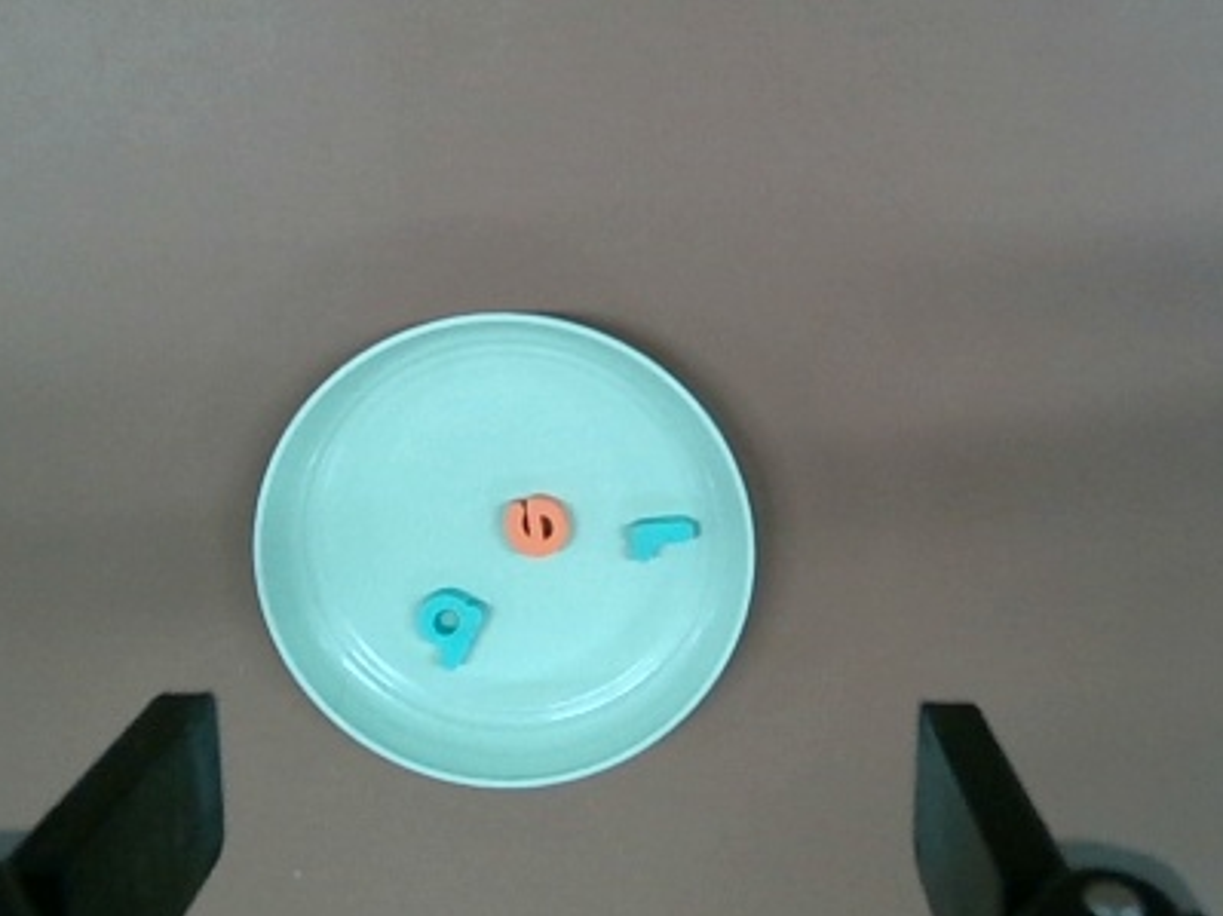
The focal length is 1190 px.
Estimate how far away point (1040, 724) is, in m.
0.51
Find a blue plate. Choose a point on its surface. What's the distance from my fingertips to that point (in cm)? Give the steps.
Where the fingertips would meet: at (579, 727), depth: about 16.4 cm
Blue plate: at (482, 660), depth: about 49.8 cm
Forward = object depth - fingertip depth = 49.8 - 16.4 = 33.4 cm
Right of the fingertips: about -6.3 cm
Down from the fingertips: about 9.3 cm
Total distance = sqrt(forward^2 + right^2 + down^2) = sqrt(33.4^2 + (-6.3)^2 + 9.3^2) = 35.2 cm
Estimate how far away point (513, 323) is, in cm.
45.9
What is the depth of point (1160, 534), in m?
0.49
